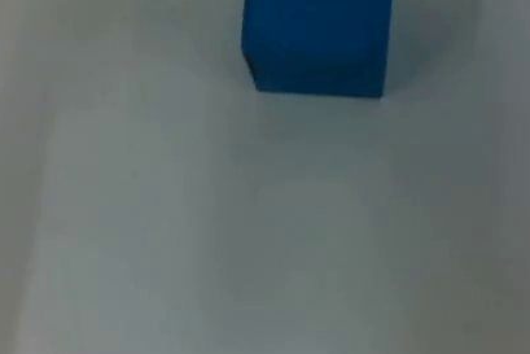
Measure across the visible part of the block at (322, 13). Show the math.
Physical size ≈ 4.6 cm
Endpoints: (244, 9), (390, 18)
Size in the image = sqrt((390 - 244)^2 + (18 - 9)^2) = 146 px
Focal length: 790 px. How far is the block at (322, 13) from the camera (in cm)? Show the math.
Depth = focal length * physical size / size in the image = 790 * 4.6 / 146 = 24.9 cm
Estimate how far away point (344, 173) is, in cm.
29.7
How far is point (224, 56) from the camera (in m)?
0.305
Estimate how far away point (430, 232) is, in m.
0.292
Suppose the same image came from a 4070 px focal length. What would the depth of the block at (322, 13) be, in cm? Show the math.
Depth = focal length * physical size / size in the image = 4070 * 4.6 / 146 = 128.2 cm
